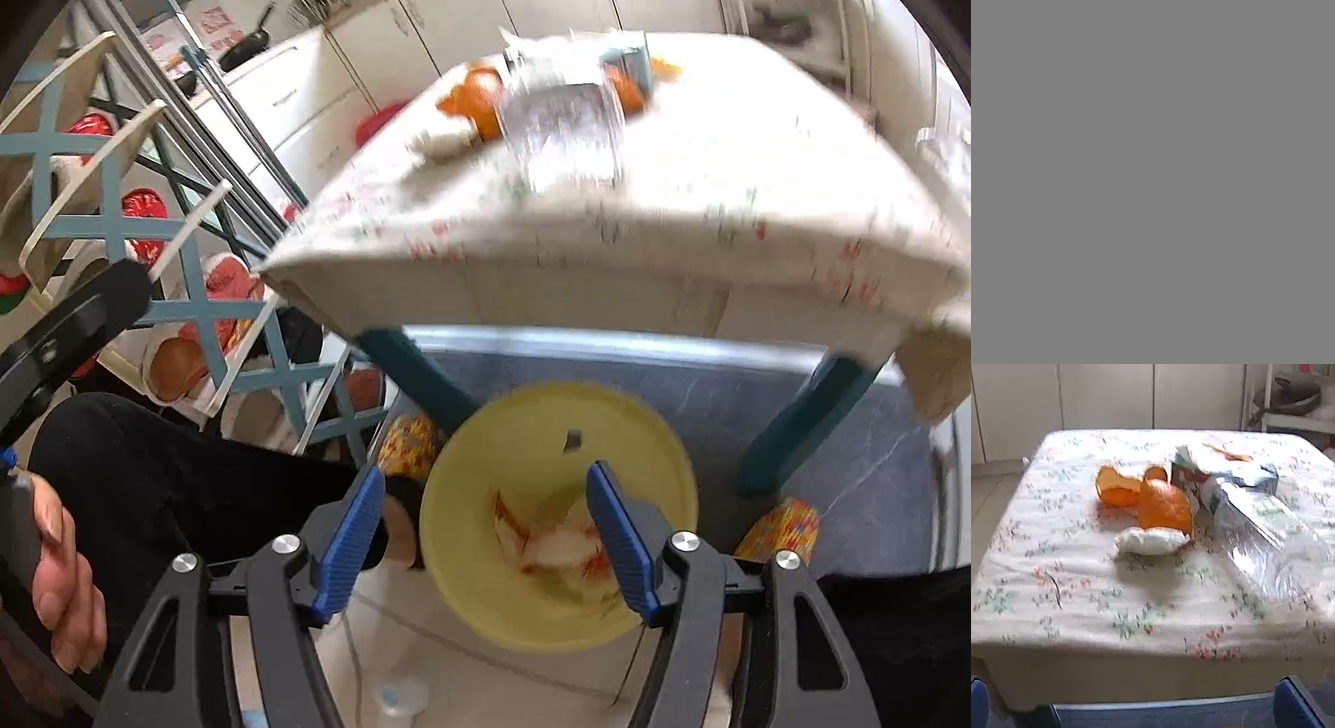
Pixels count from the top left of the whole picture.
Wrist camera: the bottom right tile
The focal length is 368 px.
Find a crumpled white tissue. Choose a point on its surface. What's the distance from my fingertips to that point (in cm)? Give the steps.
Where the fingertips would meet: pixel (1128, 674), depth ≈ 13.1 cm
Crumpled white tissue: pixel (1148, 543), depth ≈ 31.1 cm
Ahead = object depth − fingertip depth = 31.1 − 13.1 = 18.0 cm
Right of the fingertips ≈ 1.7 cm
Down from the fingertips ≈ -6.5 cm
Straight-line distance = √(ahead² + right² + down²) = √(18.0² + 1.7² + (-6.5)²) = 19.2 cm
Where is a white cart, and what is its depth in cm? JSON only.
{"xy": [1307, 424], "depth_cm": 112.3}
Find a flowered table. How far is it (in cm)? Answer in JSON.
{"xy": [1191, 620], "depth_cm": 26.8}
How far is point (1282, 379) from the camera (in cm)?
113.1
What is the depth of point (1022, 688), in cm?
29.1
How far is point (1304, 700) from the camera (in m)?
0.093
